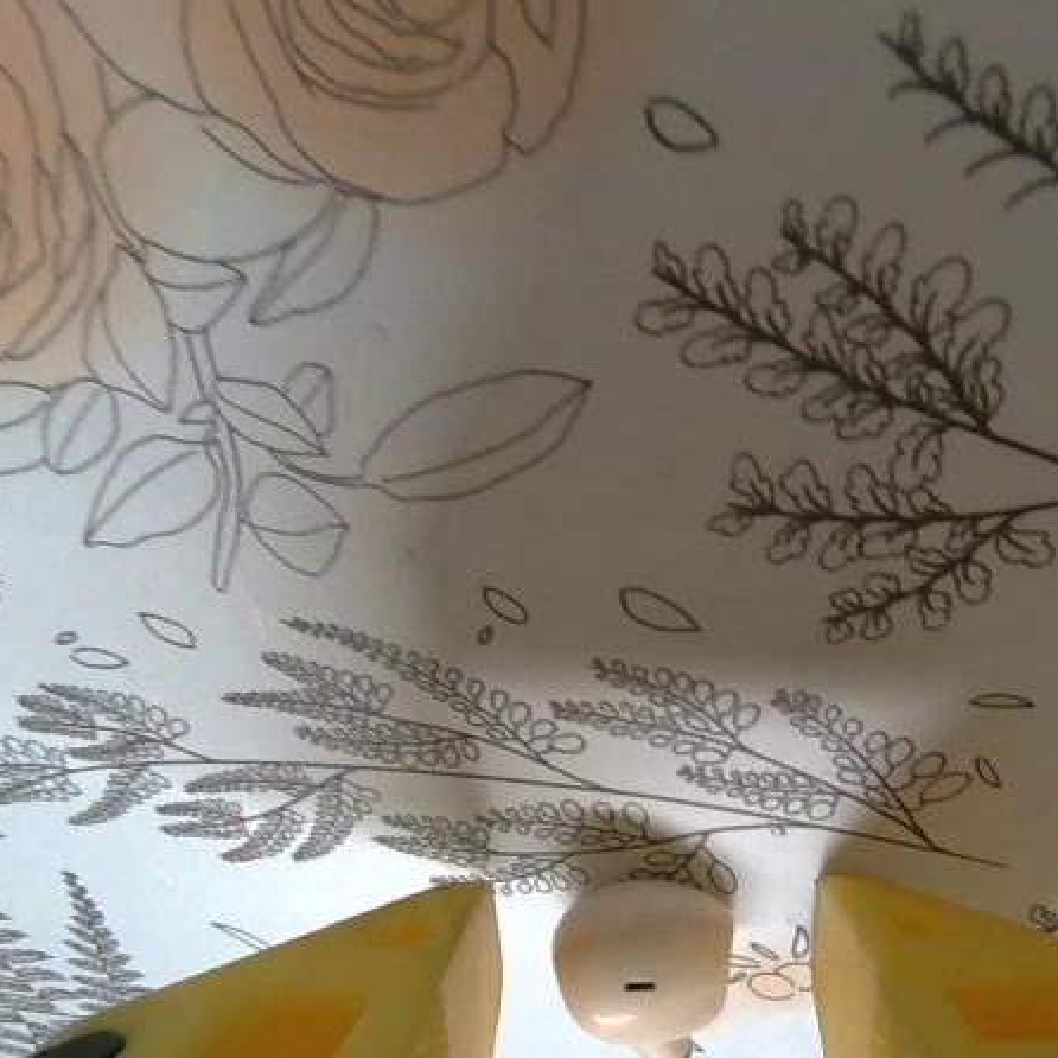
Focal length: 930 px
The z-distance from the camera to the earbud seen at x=641, y=947 is 9.2 centimetres.
The earbud seen at x=641, y=947 has a width of 1.9 centimetres.
